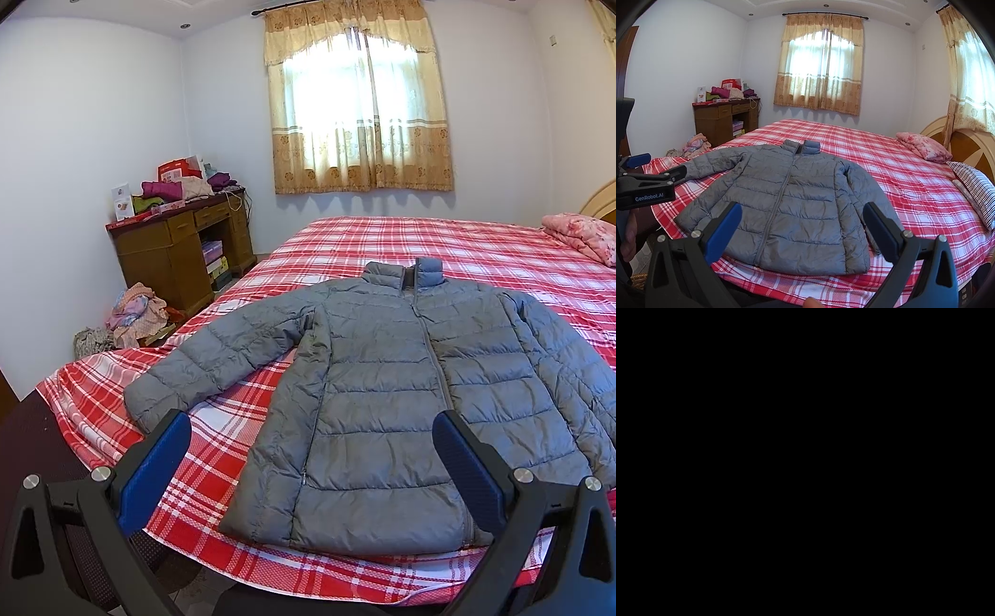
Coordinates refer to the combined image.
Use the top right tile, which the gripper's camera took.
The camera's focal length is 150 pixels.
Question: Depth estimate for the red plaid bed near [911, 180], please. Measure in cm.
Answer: 57 cm

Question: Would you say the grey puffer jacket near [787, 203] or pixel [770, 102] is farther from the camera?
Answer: Pixel [770, 102]

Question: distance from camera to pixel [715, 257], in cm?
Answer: 6 cm

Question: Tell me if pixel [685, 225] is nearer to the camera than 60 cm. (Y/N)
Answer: Y

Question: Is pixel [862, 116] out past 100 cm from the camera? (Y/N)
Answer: Y

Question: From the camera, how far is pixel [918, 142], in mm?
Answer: 960 mm

